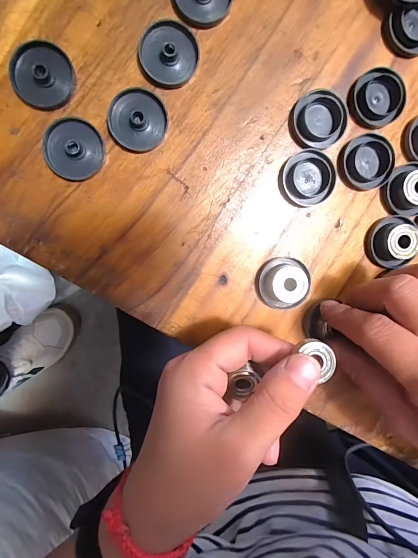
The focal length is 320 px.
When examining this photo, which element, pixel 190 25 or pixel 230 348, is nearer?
pixel 230 348

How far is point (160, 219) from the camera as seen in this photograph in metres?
0.194

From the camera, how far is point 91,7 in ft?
0.578

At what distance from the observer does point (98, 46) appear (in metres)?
0.179

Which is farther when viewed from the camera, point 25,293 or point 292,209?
point 25,293

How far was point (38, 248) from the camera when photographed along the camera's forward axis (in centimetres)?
18.7

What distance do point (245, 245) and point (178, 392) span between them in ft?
0.320

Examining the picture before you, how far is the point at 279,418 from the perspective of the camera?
14.2 centimetres

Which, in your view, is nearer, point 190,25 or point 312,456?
point 190,25

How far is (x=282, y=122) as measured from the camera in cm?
19.5

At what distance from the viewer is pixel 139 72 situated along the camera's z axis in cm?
18.2

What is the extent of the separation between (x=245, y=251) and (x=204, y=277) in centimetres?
3.1

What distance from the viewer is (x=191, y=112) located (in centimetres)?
18.9

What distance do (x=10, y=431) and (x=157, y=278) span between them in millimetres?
709

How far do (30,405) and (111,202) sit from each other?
673 mm

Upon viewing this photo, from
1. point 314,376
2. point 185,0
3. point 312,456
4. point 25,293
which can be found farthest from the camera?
point 25,293

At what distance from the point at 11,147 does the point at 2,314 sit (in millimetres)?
300

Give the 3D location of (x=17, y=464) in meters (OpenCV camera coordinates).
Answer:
(-0.310, 0.300, 0.521)

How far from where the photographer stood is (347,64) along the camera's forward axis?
0.195 m

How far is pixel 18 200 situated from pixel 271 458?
0.642ft

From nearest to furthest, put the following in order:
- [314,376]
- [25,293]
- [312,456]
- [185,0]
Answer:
[314,376]
[185,0]
[312,456]
[25,293]

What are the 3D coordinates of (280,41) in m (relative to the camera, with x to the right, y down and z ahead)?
(0.042, -0.140, 0.190)

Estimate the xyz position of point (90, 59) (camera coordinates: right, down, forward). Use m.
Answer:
(-0.066, -0.122, 0.180)
